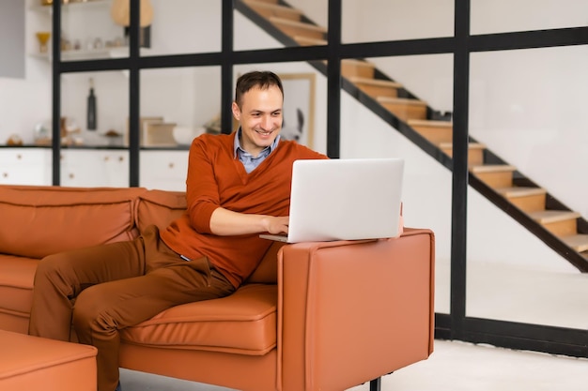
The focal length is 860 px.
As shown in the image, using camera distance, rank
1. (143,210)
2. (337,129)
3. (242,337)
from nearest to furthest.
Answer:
(242,337) < (143,210) < (337,129)

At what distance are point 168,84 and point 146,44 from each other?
304mm

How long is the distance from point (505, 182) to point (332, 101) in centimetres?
101

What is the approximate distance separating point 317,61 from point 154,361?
225cm

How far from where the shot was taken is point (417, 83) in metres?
4.24

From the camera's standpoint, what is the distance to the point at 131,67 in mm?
5203

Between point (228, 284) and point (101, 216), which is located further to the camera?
point (101, 216)

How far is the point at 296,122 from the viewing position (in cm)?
461

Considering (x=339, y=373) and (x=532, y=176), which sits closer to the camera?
(x=339, y=373)

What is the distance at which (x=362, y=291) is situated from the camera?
2686mm

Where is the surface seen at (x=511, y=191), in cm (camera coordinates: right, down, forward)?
(102, -2, 403)

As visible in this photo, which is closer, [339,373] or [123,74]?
[339,373]

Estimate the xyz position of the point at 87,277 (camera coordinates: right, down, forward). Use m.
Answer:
(-0.71, 0.28, 2.93)

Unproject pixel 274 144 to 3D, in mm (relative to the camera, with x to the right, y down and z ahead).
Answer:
(-70, -184, 3115)

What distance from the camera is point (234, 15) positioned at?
4828mm

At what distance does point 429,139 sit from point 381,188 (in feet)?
5.44

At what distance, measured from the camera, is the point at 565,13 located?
384cm

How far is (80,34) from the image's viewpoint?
5.47 metres

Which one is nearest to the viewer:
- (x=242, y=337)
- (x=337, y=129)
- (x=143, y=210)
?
(x=242, y=337)

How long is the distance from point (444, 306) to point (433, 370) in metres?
0.67

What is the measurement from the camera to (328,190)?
2.54 meters

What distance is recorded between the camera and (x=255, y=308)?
2.58 meters

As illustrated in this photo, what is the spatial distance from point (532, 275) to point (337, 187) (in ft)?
5.88
